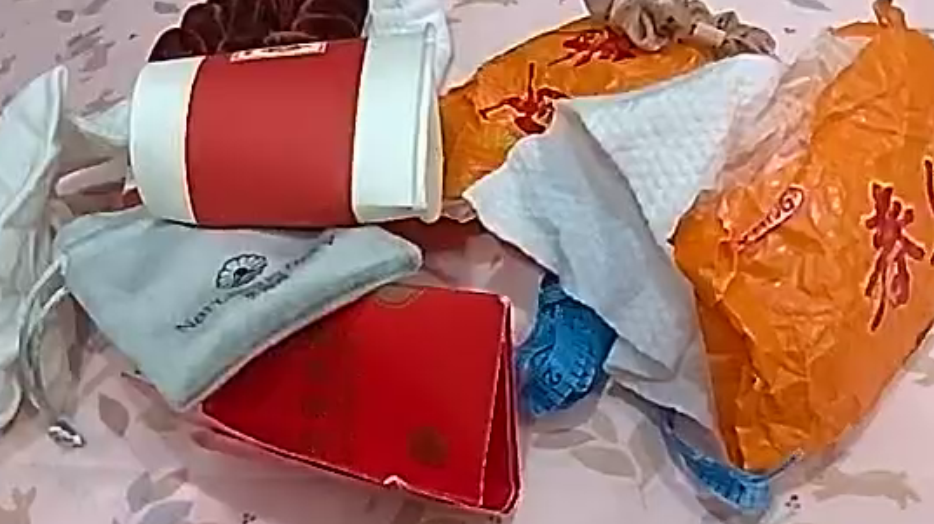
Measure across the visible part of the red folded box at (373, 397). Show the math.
True span ≈ 5.0 cm
Edge pixels: (351, 479), (406, 283)
Span in the image = sqrt((406 - 351)^2 + (479 - 283)^2) = 204 px
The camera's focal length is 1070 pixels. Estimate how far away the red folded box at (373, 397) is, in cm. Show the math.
Distance from the camera = focal length * true span / span in the image = 1070 * 5.0 / 204 = 26.2 cm
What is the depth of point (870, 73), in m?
0.26
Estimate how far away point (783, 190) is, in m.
0.25
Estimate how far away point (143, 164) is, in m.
0.28
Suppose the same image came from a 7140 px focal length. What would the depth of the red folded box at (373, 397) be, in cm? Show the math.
Distance from the camera = focal length * true span / span in the image = 7140 * 5.0 / 204 = 175.0 cm
